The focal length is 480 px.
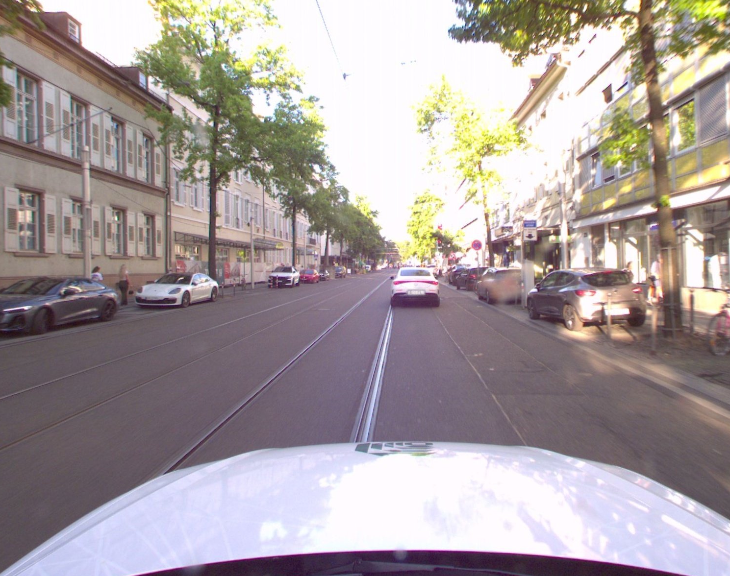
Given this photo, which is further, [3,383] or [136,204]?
[136,204]

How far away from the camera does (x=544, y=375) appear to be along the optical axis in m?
6.56

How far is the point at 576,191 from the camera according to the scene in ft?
72.8

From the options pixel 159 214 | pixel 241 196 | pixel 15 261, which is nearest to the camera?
pixel 15 261

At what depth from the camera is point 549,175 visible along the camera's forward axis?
26485 millimetres

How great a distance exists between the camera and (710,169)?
41.4ft

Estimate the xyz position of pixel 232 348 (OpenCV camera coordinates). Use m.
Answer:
(-2.52, 1.14, 9.42)

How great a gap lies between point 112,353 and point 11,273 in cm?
1210

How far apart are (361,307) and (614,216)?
10499 millimetres

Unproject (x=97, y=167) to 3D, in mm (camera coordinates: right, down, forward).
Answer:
(-12593, -5700, 22895)

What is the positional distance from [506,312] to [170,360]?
10.5 m

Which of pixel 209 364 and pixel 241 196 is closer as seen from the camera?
pixel 209 364

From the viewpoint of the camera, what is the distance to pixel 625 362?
291 inches

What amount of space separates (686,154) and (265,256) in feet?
137

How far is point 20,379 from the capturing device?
739cm

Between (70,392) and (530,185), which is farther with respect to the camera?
(530,185)

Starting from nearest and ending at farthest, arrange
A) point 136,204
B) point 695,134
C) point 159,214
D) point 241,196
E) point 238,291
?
point 695,134, point 136,204, point 159,214, point 238,291, point 241,196

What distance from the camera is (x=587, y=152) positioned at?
817 inches

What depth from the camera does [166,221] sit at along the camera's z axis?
29561 mm

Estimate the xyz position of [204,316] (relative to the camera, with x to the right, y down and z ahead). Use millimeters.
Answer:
(-5266, 884, 16166)

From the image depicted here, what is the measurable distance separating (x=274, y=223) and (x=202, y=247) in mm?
20470

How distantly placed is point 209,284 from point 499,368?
18.3 m

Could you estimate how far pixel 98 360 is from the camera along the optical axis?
28.4 feet
